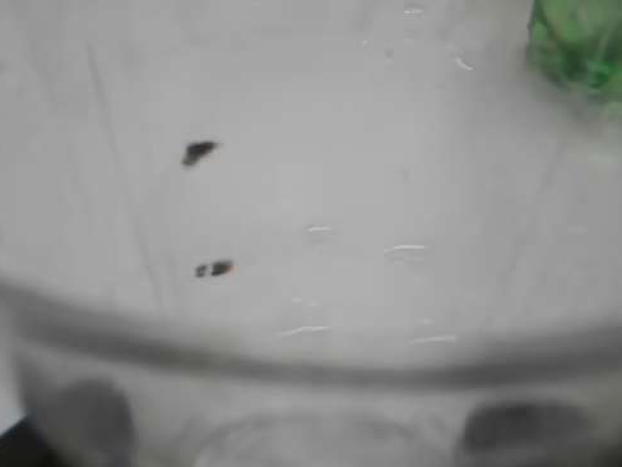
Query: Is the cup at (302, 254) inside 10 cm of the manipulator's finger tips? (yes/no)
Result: Yes.
